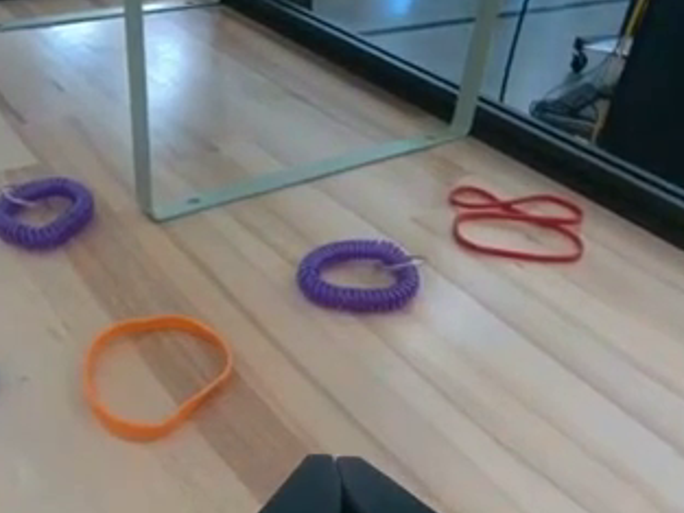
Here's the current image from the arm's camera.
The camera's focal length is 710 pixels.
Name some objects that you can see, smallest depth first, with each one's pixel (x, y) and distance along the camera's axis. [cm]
orange rubber band: [130, 431]; 24.2 cm
purple coiled wristband: [401, 263]; 32.2 cm
red rubber band: [470, 201]; 38.5 cm

